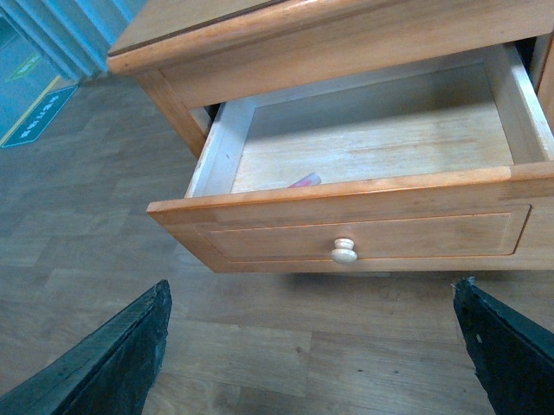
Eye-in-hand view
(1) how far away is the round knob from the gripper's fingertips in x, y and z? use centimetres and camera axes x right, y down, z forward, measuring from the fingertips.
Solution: (5.2, 1.6, 21.3)
